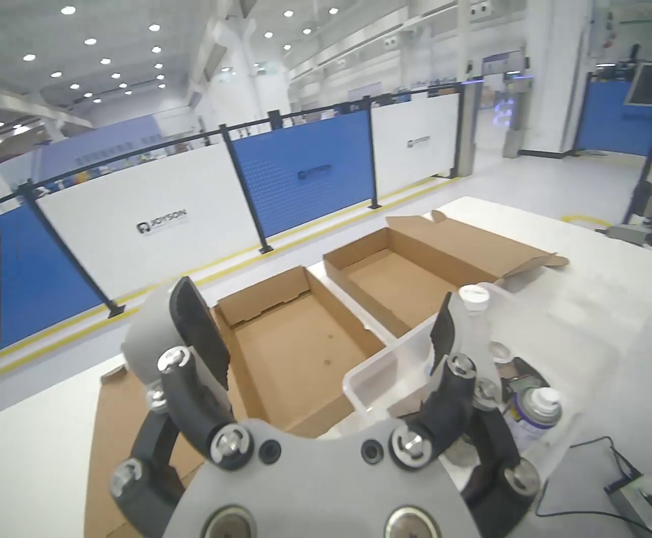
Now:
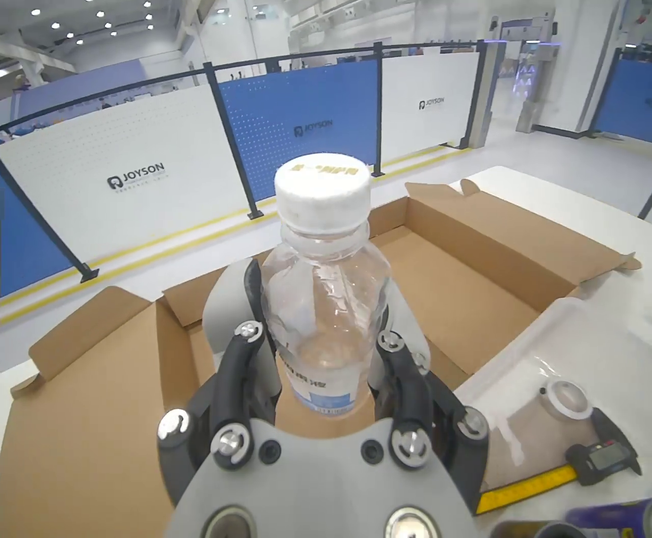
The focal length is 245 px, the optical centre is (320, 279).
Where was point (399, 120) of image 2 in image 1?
[390, 158]
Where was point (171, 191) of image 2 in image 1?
[192, 232]
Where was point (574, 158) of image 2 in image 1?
[559, 177]
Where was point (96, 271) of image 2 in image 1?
[122, 307]
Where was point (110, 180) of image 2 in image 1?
[139, 226]
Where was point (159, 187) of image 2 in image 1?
[181, 229]
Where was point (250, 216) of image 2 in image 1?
[261, 251]
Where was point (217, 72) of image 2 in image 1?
[230, 132]
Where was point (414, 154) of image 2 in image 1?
[407, 186]
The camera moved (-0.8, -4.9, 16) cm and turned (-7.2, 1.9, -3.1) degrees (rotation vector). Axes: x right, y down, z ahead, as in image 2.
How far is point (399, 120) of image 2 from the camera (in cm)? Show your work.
In image 1: (390, 158)
Lens distortion: small
Corrected for the turn = (390, 158) rotated by (7.2, -1.9, 3.1) degrees = (394, 123)
Shift in x = 394 − 399 = -5 px, too small to triangulate
Depth ≈ 248.1 cm
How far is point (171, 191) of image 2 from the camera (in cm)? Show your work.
In image 1: (192, 232)
Lens distortion: small
Corrected for the turn = (192, 232) rotated by (7.2, -1.9, 3.1) degrees = (180, 190)
Shift in x = 180 − 171 = 9 px, too small to triangulate
Depth ≈ 192.0 cm
